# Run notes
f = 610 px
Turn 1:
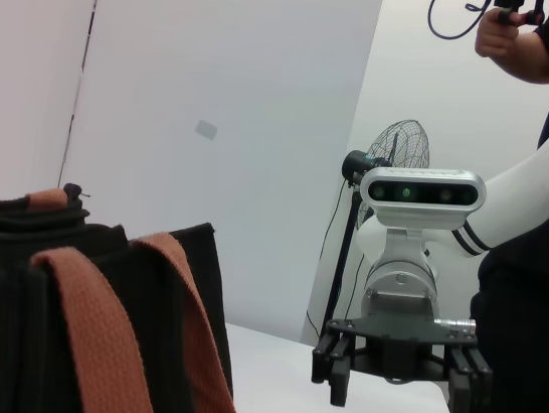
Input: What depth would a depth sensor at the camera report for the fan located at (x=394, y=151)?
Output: About 291.5 centimetres
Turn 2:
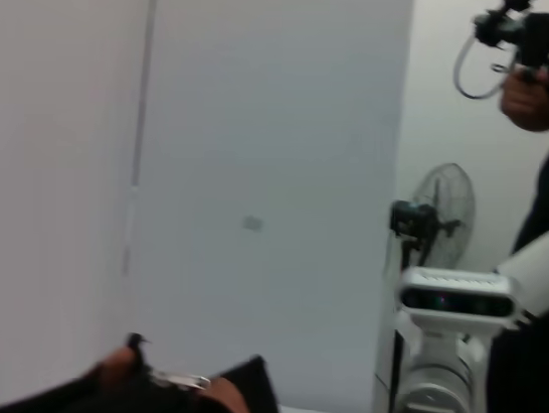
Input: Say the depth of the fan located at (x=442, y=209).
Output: About 297.4 centimetres
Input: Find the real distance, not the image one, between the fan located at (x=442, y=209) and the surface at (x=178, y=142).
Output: About 225.3 centimetres
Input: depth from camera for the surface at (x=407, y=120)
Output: About 288.9 centimetres
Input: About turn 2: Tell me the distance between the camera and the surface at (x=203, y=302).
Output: About 93.4 centimetres
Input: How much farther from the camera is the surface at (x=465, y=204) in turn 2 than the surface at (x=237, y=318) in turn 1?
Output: 203.0 centimetres
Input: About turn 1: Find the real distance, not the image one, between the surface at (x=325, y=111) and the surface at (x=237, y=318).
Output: About 32.7 centimetres
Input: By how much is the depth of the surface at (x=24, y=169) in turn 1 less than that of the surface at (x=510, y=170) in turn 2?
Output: 203.0 centimetres
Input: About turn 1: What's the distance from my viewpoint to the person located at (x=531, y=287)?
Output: About 89.3 centimetres
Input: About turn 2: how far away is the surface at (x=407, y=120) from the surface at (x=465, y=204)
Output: About 48.6 centimetres
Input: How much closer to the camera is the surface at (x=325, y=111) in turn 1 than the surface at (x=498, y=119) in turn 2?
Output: 196.9 centimetres
